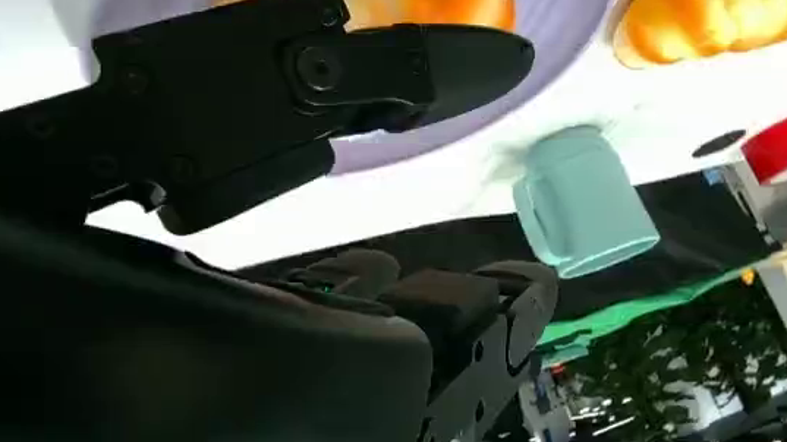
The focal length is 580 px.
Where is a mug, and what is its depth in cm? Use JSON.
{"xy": [584, 217], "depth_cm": 39.7}
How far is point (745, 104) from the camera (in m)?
0.502
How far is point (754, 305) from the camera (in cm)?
353.0
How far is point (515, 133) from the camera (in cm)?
40.3
